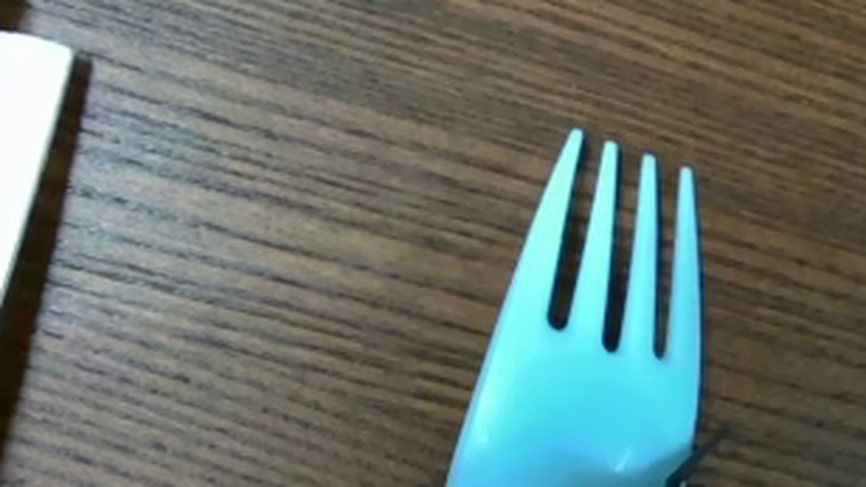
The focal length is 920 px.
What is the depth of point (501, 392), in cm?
10.1
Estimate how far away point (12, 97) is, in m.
0.099
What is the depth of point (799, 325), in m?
0.110
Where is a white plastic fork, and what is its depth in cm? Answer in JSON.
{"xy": [580, 418], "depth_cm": 10.1}
